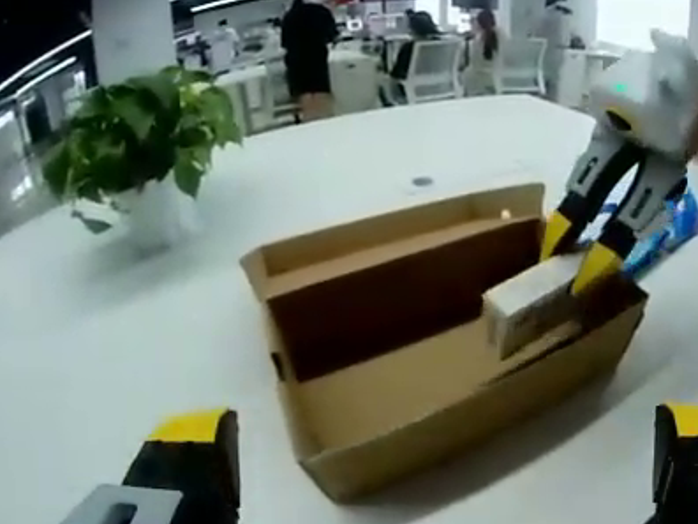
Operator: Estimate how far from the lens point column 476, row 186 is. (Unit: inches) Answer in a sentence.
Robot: From where the picture was taken, point column 476, row 186 is about 24.0 inches away.
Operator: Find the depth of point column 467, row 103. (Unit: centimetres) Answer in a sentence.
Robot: Point column 467, row 103 has a depth from the camera of 110.2 centimetres.
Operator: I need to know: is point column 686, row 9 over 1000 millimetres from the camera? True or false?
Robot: true
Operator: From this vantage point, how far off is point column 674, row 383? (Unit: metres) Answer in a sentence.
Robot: From the lens, point column 674, row 383 is about 0.238 metres away.
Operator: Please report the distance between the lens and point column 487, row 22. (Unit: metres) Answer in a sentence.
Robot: Looking through the camera, point column 487, row 22 is about 2.621 metres away.
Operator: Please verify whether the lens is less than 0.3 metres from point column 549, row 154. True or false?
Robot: false
